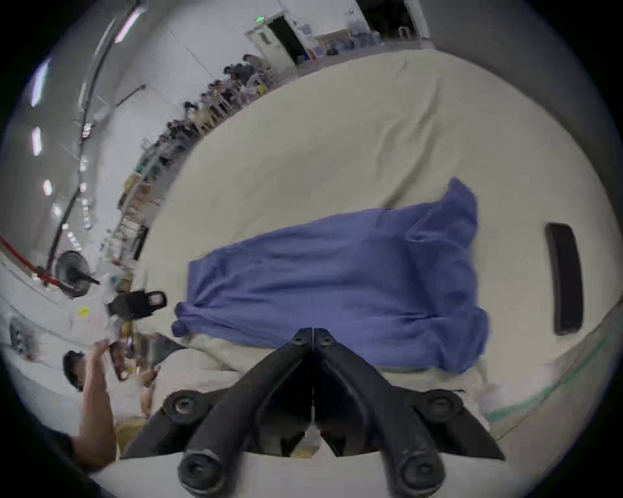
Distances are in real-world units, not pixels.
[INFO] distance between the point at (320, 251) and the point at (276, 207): 15 centimetres
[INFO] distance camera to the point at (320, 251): 25 centimetres
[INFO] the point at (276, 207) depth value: 35 centimetres
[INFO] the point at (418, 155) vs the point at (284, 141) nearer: The point at (418, 155)
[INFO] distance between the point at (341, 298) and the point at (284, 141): 45 centimetres
